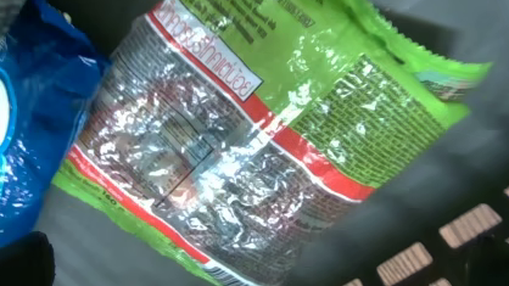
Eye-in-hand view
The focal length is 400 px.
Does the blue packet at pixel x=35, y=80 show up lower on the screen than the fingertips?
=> No.
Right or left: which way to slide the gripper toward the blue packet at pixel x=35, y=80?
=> I'm going with left.
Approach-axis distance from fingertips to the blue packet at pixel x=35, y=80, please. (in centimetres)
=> Something like 6.7 centimetres.
